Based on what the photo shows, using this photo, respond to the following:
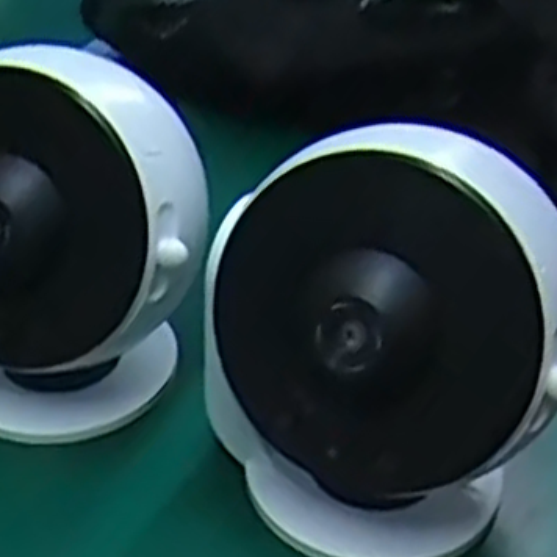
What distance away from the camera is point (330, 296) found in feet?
0.953

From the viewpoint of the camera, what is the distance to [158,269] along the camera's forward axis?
1.077 ft

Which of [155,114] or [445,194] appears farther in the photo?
[155,114]

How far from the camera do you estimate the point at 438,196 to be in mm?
277

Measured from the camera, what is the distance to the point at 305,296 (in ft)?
0.970

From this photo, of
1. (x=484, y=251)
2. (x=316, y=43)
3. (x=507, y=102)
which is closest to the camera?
(x=484, y=251)

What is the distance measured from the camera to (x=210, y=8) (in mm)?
594

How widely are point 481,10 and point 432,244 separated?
0.288 metres

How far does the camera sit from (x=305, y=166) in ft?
0.963

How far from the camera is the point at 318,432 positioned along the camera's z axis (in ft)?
0.994

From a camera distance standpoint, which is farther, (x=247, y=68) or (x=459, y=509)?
(x=247, y=68)

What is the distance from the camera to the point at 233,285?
0.309 m

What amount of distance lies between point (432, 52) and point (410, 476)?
0.982 feet

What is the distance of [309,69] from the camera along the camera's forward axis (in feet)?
1.880

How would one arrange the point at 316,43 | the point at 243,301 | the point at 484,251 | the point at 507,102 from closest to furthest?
1. the point at 484,251
2. the point at 243,301
3. the point at 507,102
4. the point at 316,43

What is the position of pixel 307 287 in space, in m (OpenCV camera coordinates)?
(0.008, 0.002, 0.296)

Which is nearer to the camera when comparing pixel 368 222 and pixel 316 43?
pixel 368 222

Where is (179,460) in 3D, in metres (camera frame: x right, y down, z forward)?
(-0.034, 0.063, 0.359)

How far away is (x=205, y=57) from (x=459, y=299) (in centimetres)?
35.2

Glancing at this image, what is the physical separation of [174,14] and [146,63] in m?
0.032

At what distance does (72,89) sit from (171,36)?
0.293 meters

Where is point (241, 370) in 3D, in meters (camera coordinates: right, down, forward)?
(-0.011, 0.027, 0.312)

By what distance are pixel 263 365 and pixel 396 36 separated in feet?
0.981
